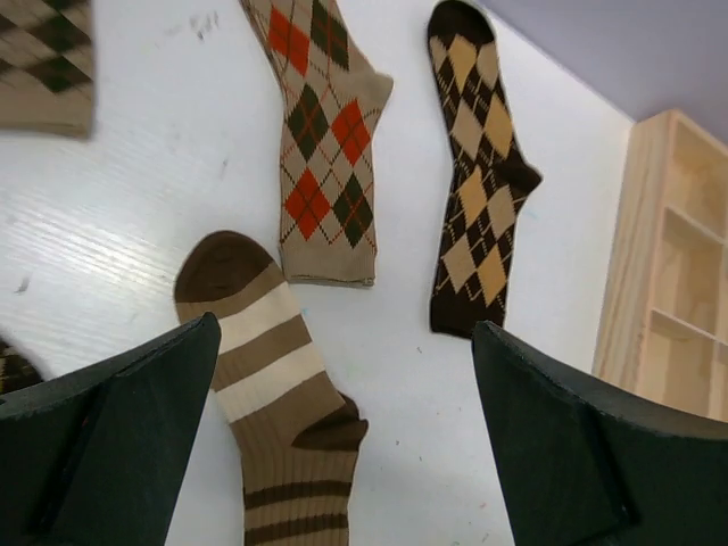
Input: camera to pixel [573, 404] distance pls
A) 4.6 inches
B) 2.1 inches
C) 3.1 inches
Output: C
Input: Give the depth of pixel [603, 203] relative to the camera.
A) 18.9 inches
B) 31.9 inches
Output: A
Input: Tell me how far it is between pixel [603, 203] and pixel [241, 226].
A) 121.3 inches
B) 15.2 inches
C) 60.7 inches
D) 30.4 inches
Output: B
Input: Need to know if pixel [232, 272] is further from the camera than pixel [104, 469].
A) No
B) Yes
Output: B
